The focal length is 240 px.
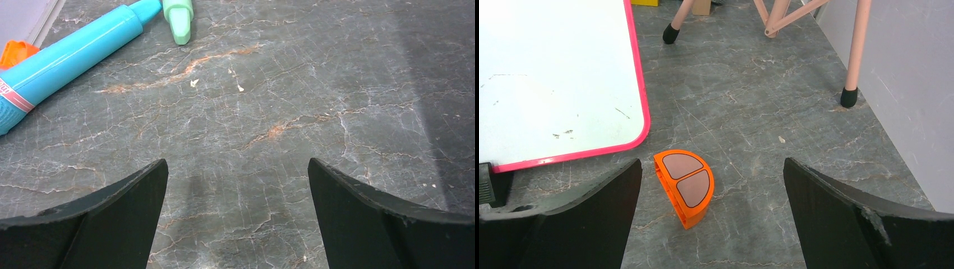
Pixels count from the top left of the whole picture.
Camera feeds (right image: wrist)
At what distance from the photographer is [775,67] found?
363 mm

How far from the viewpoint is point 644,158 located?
0.796 ft

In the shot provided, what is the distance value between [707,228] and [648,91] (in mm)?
178

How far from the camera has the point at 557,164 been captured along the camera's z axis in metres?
0.225

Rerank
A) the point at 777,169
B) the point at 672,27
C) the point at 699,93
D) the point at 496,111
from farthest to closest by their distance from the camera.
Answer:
the point at 672,27, the point at 699,93, the point at 777,169, the point at 496,111

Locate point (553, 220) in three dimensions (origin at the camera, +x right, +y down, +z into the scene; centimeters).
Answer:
(-4.6, 2.4, 6.8)

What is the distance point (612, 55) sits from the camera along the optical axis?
200mm

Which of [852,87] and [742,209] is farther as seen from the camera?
[852,87]

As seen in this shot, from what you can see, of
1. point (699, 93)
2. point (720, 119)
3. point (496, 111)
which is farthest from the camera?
point (699, 93)

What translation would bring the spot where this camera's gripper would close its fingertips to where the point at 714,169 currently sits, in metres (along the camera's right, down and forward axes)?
(0.000, 0.018, 0.095)

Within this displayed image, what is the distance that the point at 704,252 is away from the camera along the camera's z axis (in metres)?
0.198

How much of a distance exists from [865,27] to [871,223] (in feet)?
0.924

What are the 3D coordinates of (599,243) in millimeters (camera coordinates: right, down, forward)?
(-46, 43, 95)

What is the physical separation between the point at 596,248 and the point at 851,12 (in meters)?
0.490

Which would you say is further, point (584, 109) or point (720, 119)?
point (720, 119)

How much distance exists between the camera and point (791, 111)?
1.020 ft

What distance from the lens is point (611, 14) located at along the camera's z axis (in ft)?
0.640

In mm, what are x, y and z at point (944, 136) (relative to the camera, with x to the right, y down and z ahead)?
(257, 1, 269)

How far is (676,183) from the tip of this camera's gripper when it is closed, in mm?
61

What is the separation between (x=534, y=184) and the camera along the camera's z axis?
0.212 meters

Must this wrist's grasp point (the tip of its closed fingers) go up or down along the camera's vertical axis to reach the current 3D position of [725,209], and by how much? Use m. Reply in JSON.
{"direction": "down", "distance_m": 0.051}

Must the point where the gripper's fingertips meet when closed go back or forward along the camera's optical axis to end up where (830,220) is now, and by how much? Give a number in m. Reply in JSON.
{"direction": "back", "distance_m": 0.059}

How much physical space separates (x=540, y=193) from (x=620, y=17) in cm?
16.6

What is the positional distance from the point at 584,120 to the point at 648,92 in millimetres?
106

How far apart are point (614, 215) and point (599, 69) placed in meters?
0.138

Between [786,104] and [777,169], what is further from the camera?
[786,104]

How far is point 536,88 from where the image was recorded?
0.189 metres
